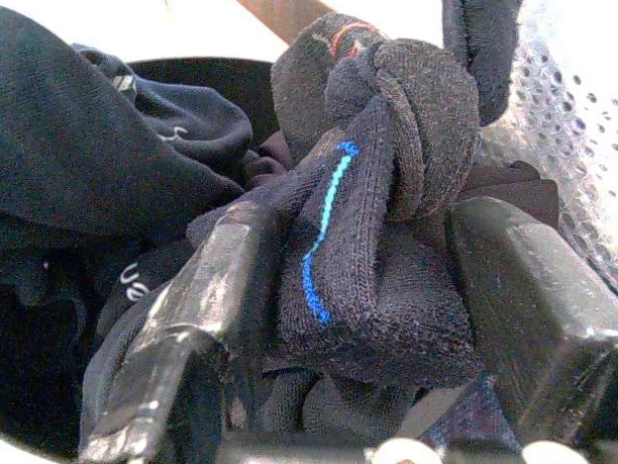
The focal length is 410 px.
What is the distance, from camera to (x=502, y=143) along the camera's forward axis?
0.20 meters

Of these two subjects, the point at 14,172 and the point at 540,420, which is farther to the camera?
the point at 14,172

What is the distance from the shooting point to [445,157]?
0.09m

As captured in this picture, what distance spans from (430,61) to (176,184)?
0.400 ft

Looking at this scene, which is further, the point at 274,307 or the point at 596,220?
the point at 596,220

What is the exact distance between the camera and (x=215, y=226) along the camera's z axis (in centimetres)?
7.6

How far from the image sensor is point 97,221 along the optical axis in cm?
16.5

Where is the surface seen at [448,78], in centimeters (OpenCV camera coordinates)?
(3.4, -3.7, 9.8)

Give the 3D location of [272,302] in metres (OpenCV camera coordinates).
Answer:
(-0.007, 0.014, 0.082)

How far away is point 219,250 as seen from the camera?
0.229 ft

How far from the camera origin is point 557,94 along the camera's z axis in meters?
0.16

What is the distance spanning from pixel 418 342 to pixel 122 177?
131 mm

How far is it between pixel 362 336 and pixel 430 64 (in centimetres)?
6.7

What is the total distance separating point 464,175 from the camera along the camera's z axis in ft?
0.31

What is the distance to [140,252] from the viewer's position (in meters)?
0.21

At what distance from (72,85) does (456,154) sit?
0.400 ft

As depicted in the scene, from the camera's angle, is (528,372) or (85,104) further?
(85,104)

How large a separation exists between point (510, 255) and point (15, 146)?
142 millimetres

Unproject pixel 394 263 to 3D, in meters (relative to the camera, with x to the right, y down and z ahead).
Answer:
(0.018, 0.007, 0.086)

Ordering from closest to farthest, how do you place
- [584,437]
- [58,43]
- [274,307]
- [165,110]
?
[584,437]
[274,307]
[58,43]
[165,110]

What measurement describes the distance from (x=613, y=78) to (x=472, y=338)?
12.2 centimetres

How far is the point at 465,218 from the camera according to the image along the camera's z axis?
0.278ft

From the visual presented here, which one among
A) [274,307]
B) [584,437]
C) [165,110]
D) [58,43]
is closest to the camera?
[584,437]
